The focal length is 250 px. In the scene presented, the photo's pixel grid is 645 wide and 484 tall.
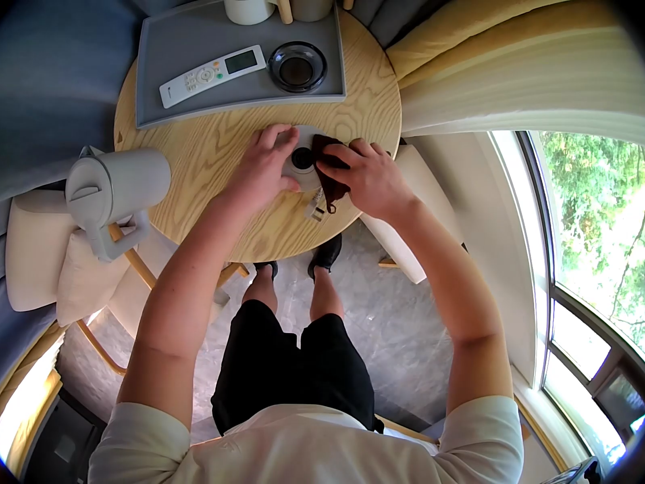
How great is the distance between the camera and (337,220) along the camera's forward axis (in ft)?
1.569

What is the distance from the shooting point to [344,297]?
1373mm

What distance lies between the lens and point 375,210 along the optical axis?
1.158 feet

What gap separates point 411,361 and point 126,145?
2.065 m

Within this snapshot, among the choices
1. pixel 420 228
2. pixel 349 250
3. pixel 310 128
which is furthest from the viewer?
pixel 349 250

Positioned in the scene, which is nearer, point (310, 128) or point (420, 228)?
point (420, 228)

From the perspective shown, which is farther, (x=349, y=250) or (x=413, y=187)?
(x=349, y=250)

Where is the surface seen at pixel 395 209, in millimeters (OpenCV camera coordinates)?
(105, -46, 342)

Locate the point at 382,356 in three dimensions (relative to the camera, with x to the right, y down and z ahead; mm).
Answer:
(433, 819, 1604)

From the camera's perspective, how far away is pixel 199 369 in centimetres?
153.5

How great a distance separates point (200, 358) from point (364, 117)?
70.49 inches

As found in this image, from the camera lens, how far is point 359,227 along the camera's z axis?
1.255 metres

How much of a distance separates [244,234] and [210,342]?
129.3 cm

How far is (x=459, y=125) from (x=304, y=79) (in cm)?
36.8

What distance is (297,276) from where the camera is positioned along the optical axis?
130.5 cm

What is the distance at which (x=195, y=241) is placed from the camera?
289 mm

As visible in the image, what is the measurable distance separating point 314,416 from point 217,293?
0.638m

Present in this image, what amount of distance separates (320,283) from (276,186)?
78.5 cm

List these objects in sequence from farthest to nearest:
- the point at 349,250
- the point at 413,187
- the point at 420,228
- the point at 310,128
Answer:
the point at 349,250 > the point at 413,187 > the point at 310,128 > the point at 420,228

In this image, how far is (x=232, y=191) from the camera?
0.317 metres

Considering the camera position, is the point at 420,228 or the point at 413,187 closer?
the point at 420,228

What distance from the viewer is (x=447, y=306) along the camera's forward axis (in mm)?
323

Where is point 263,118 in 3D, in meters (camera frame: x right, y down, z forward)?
(-0.102, -0.219, 0.391)
